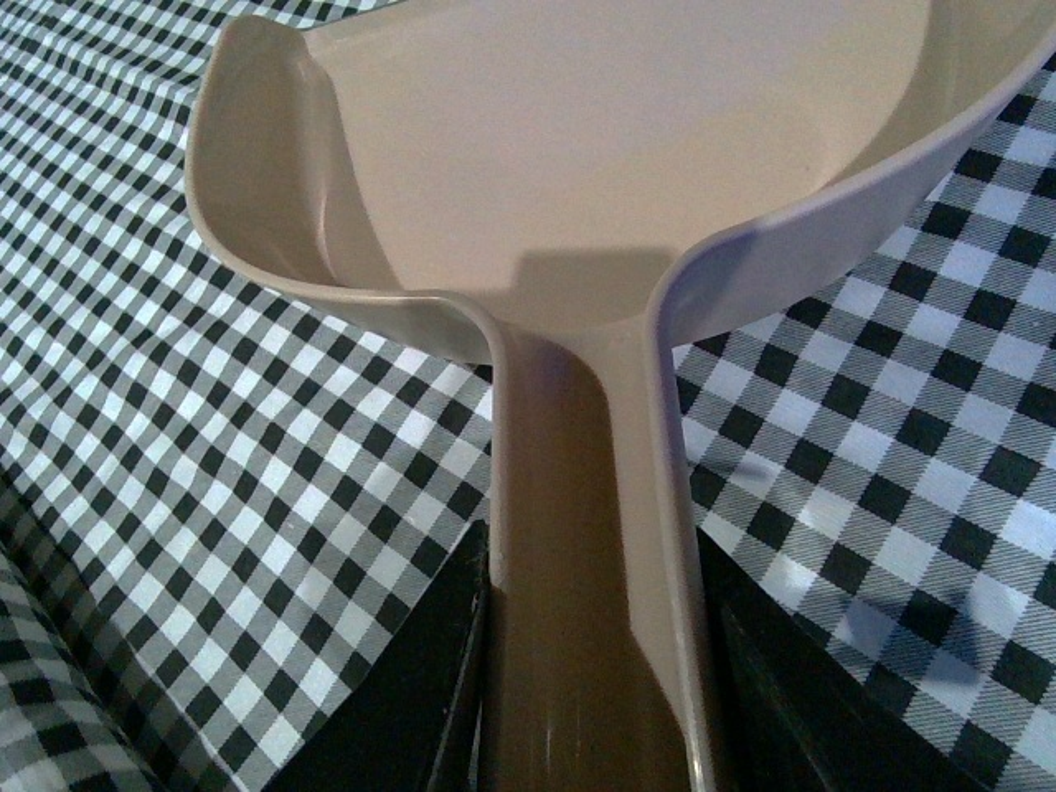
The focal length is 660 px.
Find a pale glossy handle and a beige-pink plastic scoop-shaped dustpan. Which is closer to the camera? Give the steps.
Pale glossy handle: pixel (596, 669), depth ≈ 9.1 cm
Beige-pink plastic scoop-shaped dustpan: pixel (551, 190), depth ≈ 19.9 cm
Comparison: 9.1 < 19.9
Closer to the camera: pale glossy handle
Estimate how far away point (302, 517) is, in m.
0.225
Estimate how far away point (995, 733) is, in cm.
14.3
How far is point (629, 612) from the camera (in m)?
0.093
